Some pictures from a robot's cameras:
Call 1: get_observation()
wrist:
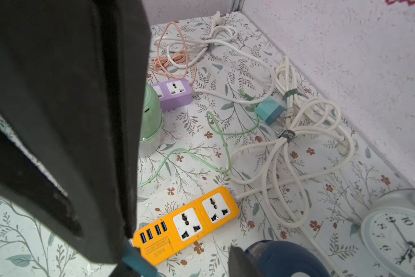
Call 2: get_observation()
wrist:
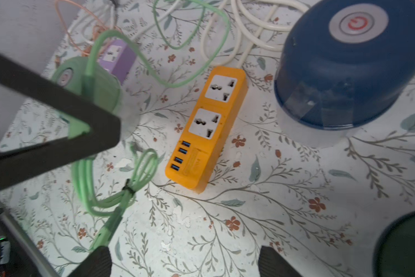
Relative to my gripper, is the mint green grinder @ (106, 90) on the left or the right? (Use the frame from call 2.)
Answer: left
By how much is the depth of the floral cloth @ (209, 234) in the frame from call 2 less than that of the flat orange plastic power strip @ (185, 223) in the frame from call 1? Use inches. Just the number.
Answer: 1.9
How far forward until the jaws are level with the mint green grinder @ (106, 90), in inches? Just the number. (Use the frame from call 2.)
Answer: 7.6
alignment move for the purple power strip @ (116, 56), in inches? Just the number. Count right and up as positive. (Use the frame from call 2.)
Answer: -5.2, +3.3
